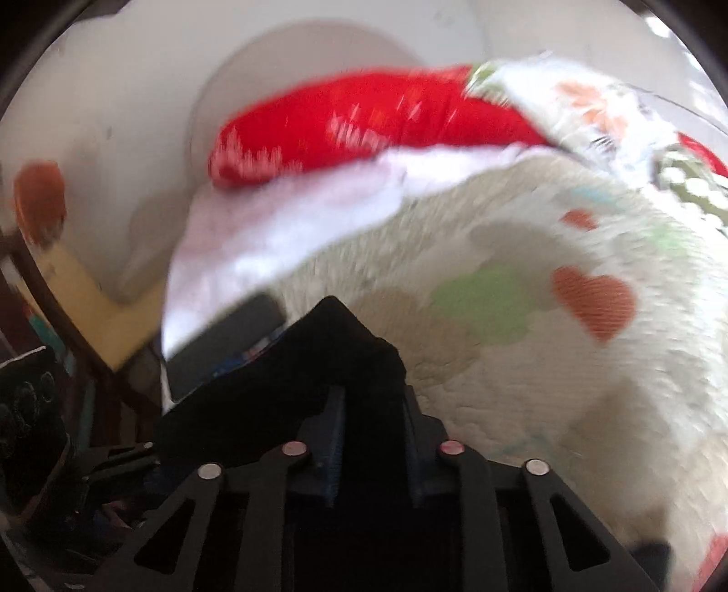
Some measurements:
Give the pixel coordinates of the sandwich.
There isn't a sandwich in this view.
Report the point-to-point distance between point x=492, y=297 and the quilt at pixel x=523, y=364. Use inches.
2.8 inches
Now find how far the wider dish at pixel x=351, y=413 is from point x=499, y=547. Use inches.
This image doesn't seem to have a wider dish in it.
